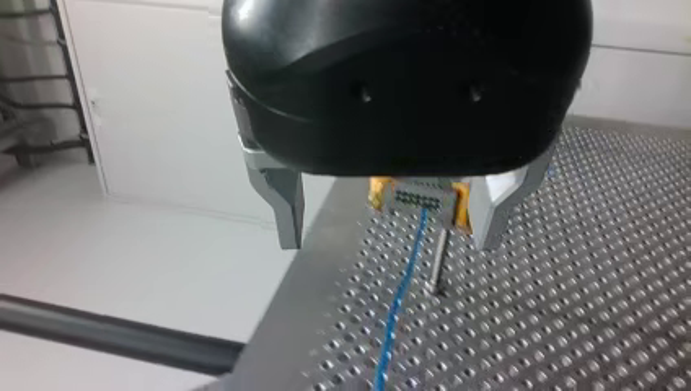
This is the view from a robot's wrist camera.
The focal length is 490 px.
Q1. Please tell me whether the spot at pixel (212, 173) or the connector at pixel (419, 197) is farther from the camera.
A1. The spot at pixel (212, 173)

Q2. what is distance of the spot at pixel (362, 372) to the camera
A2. Approx. 0.35 meters

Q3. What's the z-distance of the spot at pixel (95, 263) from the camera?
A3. Approx. 1.51 meters

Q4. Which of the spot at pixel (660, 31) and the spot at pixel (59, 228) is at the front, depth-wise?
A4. The spot at pixel (660, 31)

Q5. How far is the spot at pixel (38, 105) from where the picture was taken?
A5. Approx. 1.86 meters

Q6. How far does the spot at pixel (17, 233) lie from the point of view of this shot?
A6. Approx. 1.61 meters

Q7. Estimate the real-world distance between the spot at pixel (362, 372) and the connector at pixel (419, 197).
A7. Approx. 0.14 meters

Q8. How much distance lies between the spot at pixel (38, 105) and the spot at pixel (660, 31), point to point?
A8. Approx. 2.01 meters

